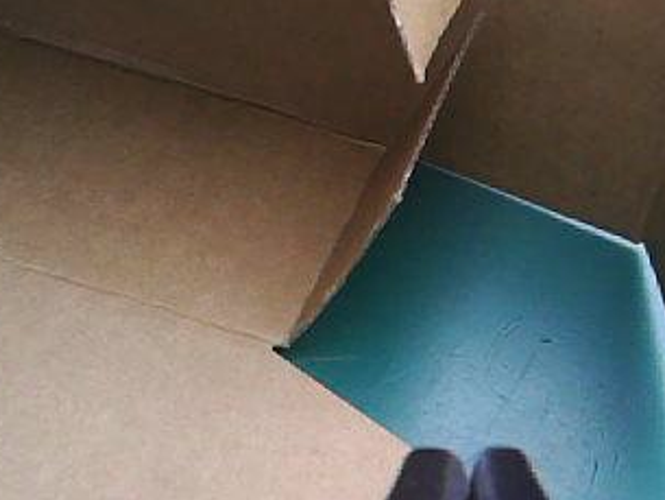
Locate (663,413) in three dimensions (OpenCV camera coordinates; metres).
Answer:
(0.107, 0.053, 0.339)

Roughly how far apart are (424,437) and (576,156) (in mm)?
106

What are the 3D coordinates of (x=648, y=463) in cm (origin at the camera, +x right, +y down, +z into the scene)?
(9.9, 6.7, 33.0)

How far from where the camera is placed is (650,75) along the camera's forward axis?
0.314 m

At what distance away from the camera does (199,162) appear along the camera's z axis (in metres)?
0.391

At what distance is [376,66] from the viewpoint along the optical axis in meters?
0.356

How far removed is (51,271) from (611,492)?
194 mm

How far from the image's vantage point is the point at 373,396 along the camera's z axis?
344mm

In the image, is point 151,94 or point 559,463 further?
point 151,94

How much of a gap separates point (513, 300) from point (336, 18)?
111 mm

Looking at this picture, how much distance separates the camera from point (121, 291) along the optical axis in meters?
0.362

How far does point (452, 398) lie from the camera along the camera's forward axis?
0.343 m

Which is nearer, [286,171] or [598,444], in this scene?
[598,444]

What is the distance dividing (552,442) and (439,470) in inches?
9.19

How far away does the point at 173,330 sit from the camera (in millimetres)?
354

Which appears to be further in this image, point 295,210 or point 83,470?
point 295,210

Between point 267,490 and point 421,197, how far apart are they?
123 millimetres

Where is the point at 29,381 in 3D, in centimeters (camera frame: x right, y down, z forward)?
(-9.2, 4.0, 34.4)

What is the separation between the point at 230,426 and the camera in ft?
1.101

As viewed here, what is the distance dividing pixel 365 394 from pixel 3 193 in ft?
0.473

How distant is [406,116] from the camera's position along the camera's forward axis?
1.218ft
